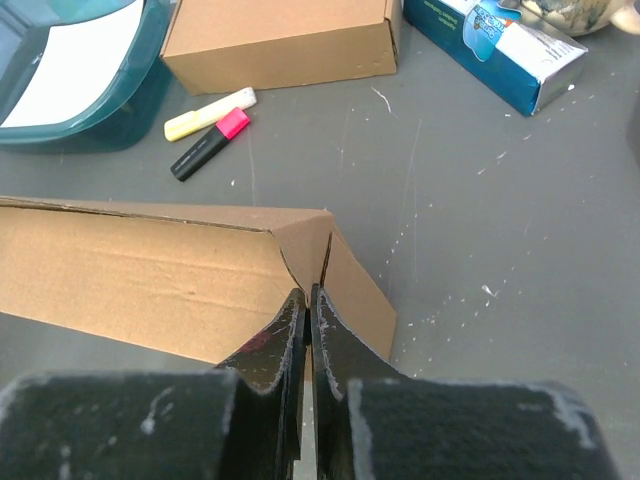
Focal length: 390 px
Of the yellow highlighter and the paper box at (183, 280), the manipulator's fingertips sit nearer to the paper box.
